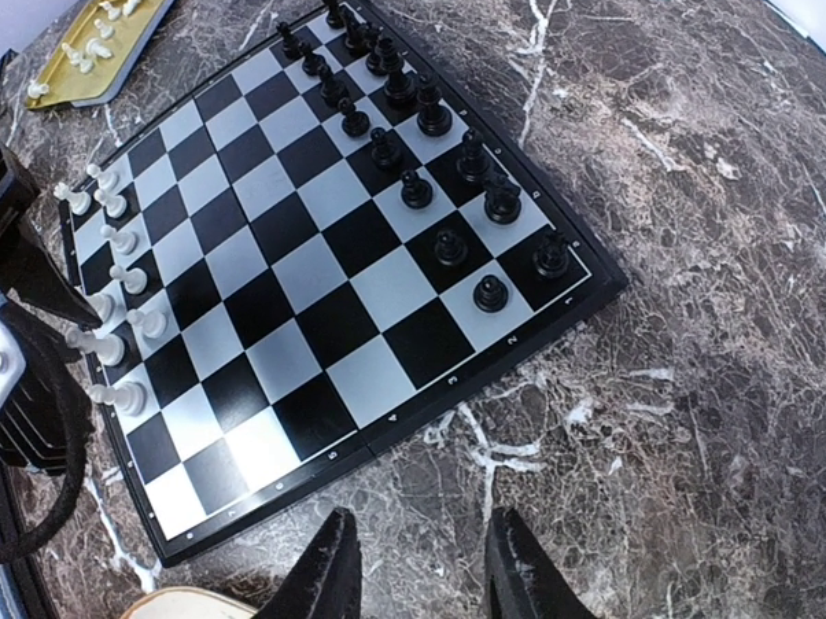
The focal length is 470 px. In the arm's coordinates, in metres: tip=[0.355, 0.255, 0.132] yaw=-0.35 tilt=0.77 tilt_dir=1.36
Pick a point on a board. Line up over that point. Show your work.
Board: pixel (321, 336)
Where the gripper would land: (460, 482)
Gap right in the image ≈ -0.064 m
Gap up in the image ≈ 0.069 m
Image right, in the arm's axes = (cos(yaw), sin(yaw)) = (cos(-0.35), sin(-0.35)) = (0.939, -0.343)
Image up, in the arm's axes = (-sin(yaw), cos(yaw)) = (0.343, 0.939)
Move = gap right × image right + gap up × image up = -0.064 × (0.939, -0.343) + 0.069 × (0.343, 0.939) = (-0.036, 0.087) m
New position = tip + move = (0.355, 0.255) + (-0.036, 0.087) = (0.319, 0.342) m
Length of the move = √((-0.036)² + 0.087²) = 0.094 m
Already lined up (within 0.02 m)? 0.094 ≥ 0.02, so no
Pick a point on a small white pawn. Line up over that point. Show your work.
Small white pawn: pixel (114, 206)
Where the gripper would land: (460, 482)
Gap right in the image ≈ -0.219 m
Gap up in the image ≈ 0.157 m
Image right, in the arm's axes = (cos(yaw), sin(yaw)) = (cos(-0.35), sin(-0.35)) = (0.939, -0.343)
Image up, in the arm's axes = (-sin(yaw), cos(yaw)) = (0.343, 0.939)
Move = gap right × image right + gap up × image up = -0.219 × (0.939, -0.343) + 0.157 × (0.343, 0.939) = (-0.152, 0.223) m
New position = tip + move = (0.355, 0.255) + (-0.152, 0.223) = (0.203, 0.478) m
Length of the move = √((-0.152)² + 0.223²) = 0.270 m
Already lined up (within 0.02 m)? 0.270 ≥ 0.02, so no
